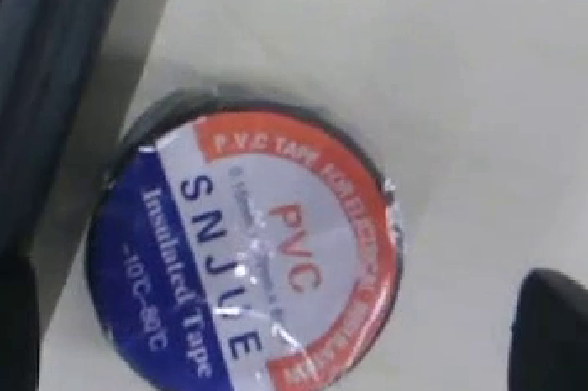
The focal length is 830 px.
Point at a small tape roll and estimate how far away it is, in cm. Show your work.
Location: (244, 250)
Opposite edges: (96, 214), (396, 296)
Apparent span = sqrt((396 - 96)^2 + (296 - 214)^2) = 311 px
Real span ≈ 5.0 cm
Distance from the camera = focal length * real span / apparent span = 830 * 5.0 / 311 = 13.3 cm
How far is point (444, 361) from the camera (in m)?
0.157
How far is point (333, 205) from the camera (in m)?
0.132
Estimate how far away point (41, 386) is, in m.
0.154
